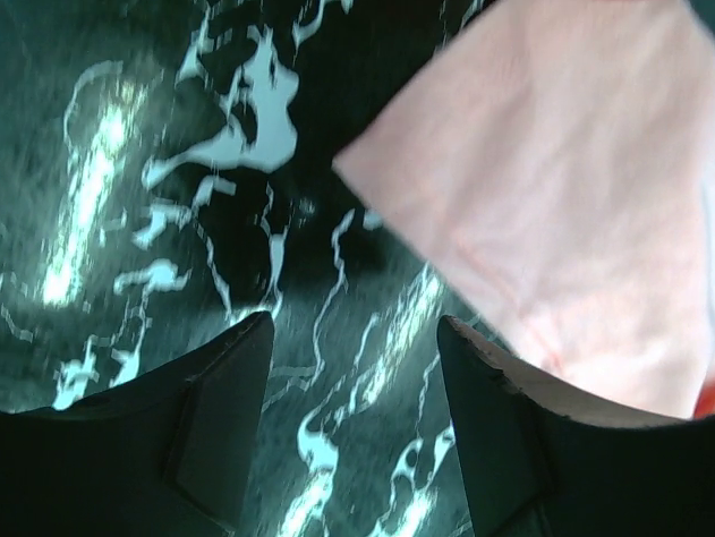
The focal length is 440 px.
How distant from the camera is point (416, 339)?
0.19m

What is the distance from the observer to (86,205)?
135mm

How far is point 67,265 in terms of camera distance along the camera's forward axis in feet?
0.46

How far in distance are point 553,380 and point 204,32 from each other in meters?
0.13

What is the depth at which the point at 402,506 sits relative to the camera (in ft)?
0.72

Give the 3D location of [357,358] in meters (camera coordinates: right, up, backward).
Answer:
(0.000, -0.037, -0.181)

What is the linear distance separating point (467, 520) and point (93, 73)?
0.26 metres

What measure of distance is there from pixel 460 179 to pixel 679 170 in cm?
10.6

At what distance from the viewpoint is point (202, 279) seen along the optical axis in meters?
0.15

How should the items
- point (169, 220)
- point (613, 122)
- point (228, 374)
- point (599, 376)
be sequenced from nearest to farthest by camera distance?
point (228, 374) → point (169, 220) → point (613, 122) → point (599, 376)

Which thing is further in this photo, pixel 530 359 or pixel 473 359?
pixel 530 359

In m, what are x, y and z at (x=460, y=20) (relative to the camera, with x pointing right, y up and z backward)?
(0.034, 0.081, -0.144)

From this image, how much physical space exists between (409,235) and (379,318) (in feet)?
0.12

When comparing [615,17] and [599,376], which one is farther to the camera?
[599,376]

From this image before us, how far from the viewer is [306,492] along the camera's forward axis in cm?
20.0

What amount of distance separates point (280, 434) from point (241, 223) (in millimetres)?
92

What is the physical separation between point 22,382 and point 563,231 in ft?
0.69

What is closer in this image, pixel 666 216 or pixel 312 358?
pixel 312 358

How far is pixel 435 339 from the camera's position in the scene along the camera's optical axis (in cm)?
18.8

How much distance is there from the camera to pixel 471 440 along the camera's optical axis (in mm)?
111

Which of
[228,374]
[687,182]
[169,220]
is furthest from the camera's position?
[687,182]

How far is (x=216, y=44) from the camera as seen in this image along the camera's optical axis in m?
0.13

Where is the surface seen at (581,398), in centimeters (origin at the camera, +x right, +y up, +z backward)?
(4.2, -2.4, -8.1)
